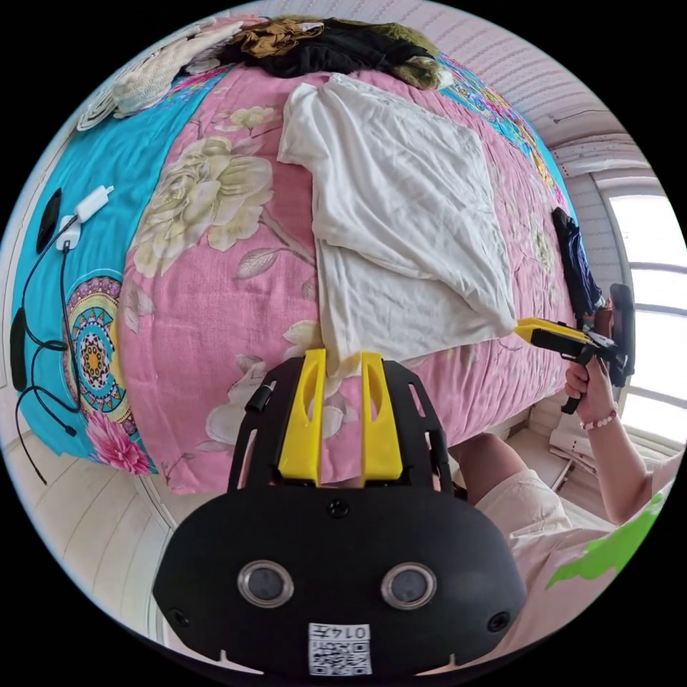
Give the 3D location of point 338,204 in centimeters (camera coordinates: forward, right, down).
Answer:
(19.4, -1.0, -16.4)

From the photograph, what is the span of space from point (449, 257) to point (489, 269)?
8.5cm

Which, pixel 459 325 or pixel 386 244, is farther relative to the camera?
pixel 459 325

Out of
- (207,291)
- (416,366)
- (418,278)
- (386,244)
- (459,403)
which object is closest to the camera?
(207,291)

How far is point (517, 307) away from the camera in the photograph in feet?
1.193

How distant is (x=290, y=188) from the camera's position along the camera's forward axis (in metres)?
0.198

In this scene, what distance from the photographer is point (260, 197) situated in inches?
7.38

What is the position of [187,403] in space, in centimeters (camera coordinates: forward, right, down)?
(18.1, -18.1, 6.1)

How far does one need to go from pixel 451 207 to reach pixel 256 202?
0.993 ft

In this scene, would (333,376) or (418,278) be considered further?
(418,278)

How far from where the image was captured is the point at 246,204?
18.2cm

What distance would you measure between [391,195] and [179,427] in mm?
420

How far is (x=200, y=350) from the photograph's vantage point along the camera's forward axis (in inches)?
7.01

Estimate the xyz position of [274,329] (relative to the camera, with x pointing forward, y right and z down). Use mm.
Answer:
(200, -75, -21)

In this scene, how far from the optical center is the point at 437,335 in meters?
0.270

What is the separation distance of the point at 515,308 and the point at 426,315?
0.299m

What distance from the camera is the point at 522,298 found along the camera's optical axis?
0.373m

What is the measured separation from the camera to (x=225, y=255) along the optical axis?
17.7 centimetres

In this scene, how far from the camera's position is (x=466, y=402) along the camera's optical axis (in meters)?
0.331

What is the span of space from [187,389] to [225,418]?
5.4cm

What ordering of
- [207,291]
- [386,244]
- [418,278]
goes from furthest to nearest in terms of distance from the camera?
[418,278]
[386,244]
[207,291]

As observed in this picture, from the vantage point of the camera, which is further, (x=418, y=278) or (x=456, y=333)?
(x=456, y=333)

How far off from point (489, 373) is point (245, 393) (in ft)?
1.380
